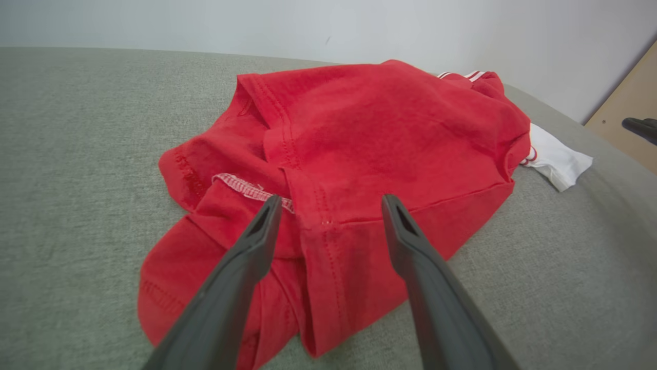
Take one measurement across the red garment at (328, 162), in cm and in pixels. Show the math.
Actual span ≈ 17.0 cm
Endpoints: (320, 67), (345, 339)
Span in pixels = √((345 − 320)² + (339 − 67)²) = 273 px
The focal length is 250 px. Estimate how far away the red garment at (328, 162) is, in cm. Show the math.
Depth = focal length × actual span ÷ span in pixels = 250 × 17.0 ÷ 273 = 15.6 cm
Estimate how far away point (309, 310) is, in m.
0.11
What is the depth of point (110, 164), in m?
0.15
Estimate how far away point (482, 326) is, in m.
0.06
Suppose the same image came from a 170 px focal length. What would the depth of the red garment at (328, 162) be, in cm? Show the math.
Depth = focal length × actual span ÷ span in pixels = 170 × 17.0 ÷ 273 = 10.6 cm
